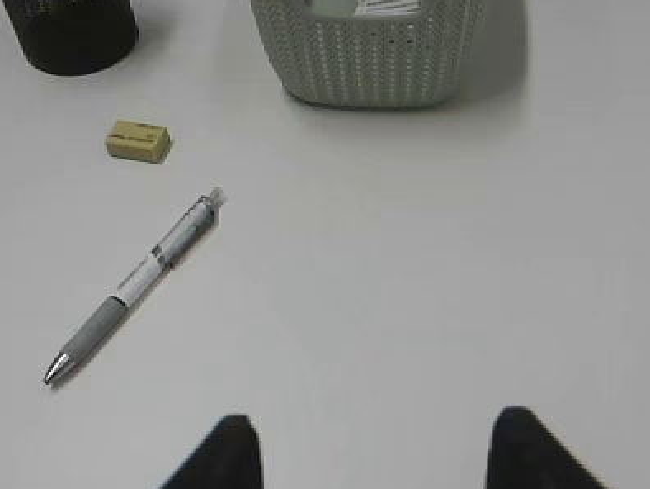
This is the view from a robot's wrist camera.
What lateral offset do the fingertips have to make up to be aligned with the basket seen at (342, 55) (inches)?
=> 0.5 in left
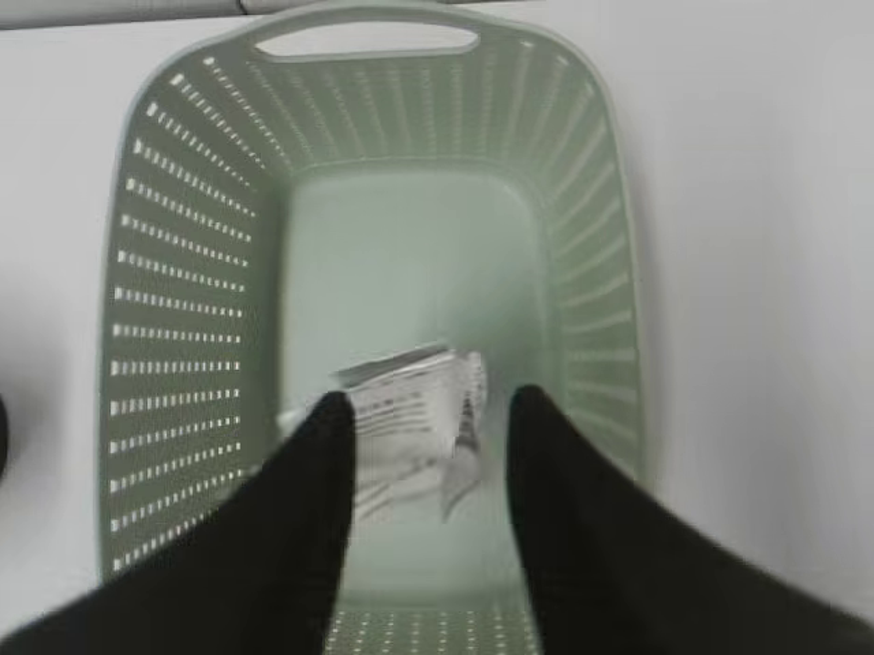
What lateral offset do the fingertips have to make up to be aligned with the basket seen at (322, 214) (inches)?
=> 1.7 in left
